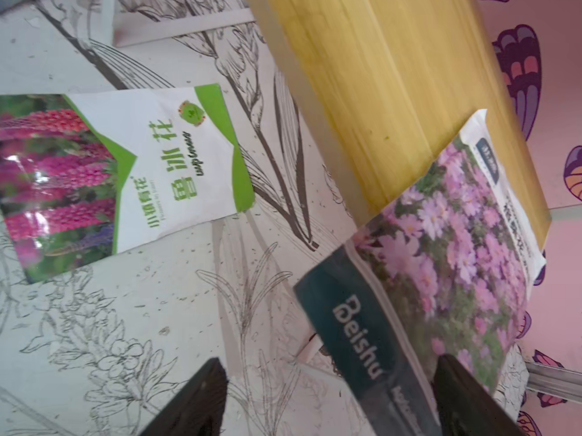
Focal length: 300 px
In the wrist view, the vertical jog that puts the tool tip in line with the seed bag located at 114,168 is 1.9 cm up.
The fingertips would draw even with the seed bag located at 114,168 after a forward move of 12.7 cm.
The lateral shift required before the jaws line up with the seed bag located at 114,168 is 14.7 cm left.
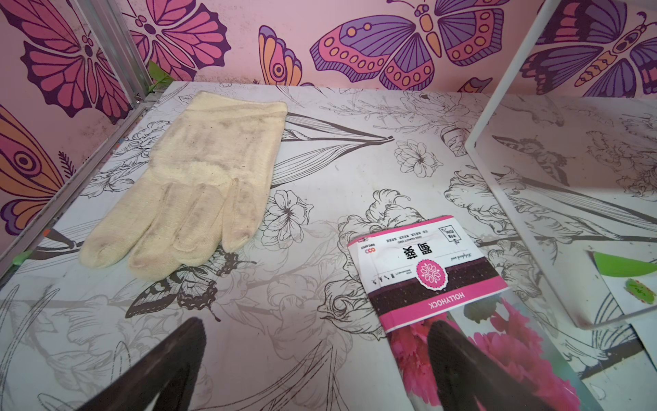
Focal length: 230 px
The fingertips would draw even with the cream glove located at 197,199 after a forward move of 12.8 cm.
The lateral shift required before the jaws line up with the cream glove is 11.1 cm left.
